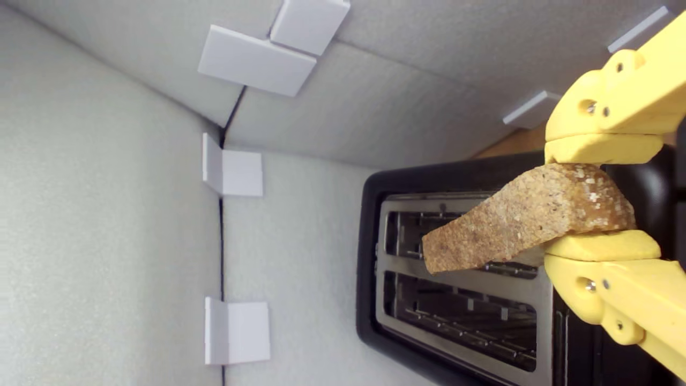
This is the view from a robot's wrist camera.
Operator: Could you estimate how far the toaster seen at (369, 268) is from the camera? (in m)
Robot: Depth: 0.54 m.
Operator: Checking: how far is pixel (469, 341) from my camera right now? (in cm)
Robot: Close to 41 cm.
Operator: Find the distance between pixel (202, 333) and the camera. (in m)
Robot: Maybe 0.49 m.
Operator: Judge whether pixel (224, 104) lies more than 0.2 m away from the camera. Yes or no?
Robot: yes
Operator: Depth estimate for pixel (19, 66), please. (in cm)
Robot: I'd estimate 35 cm.
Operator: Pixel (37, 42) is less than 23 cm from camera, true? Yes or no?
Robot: no
